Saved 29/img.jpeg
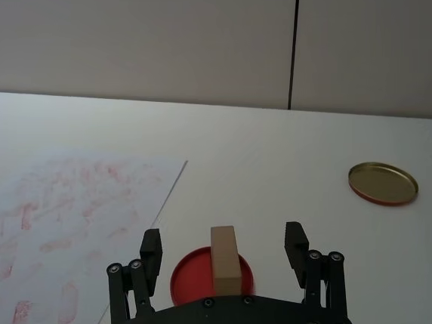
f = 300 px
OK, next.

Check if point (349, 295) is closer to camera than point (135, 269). nope
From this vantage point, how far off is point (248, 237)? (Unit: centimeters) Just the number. 27.9
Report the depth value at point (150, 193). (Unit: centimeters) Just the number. 33.3
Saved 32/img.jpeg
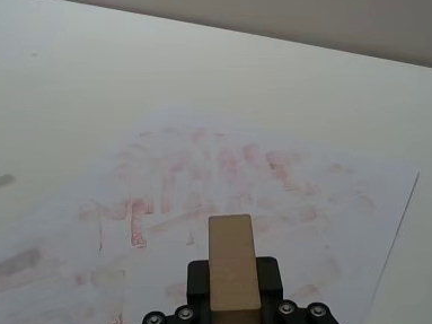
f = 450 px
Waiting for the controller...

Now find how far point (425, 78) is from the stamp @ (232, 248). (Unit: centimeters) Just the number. 29.4
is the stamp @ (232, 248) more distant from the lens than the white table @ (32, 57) nope
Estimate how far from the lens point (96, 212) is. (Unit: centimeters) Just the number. 28.4
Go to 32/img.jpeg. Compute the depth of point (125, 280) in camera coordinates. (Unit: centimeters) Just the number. 24.2
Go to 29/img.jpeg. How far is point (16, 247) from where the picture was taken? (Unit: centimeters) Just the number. 28.0
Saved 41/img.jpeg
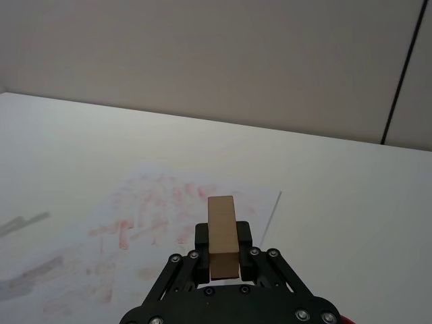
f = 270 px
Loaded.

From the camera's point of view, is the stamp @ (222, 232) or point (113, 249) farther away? point (113, 249)
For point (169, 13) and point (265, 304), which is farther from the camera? point (169, 13)
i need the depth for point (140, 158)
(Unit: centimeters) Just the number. 40.7
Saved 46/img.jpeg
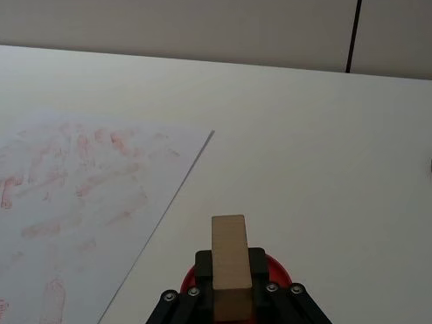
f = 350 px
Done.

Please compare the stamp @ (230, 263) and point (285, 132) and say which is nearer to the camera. stamp @ (230, 263)
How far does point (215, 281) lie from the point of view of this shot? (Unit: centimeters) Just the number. 15.8
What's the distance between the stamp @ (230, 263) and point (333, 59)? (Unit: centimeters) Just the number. 32.8
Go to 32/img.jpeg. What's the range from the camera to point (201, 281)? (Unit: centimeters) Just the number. 16.5
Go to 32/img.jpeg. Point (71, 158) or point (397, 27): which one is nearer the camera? point (71, 158)
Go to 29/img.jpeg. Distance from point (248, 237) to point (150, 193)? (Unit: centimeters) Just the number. 12.2
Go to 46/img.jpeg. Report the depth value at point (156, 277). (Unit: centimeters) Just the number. 21.9
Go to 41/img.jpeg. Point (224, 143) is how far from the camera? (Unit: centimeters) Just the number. 42.1
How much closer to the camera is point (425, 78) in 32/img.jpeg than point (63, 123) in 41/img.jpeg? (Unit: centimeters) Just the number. 14.8
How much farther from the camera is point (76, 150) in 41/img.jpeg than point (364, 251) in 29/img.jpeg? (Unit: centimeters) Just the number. 18.2
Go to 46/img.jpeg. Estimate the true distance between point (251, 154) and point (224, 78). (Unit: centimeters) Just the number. 14.9
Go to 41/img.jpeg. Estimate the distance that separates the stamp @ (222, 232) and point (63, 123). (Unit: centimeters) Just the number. 49.5
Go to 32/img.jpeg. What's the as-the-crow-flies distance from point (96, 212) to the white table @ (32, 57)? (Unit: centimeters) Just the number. 25.9
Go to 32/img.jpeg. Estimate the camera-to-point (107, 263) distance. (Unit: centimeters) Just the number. 25.1
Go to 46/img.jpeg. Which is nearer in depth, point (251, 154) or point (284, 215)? point (284, 215)
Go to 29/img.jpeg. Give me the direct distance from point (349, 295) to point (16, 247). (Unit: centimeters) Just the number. 29.9
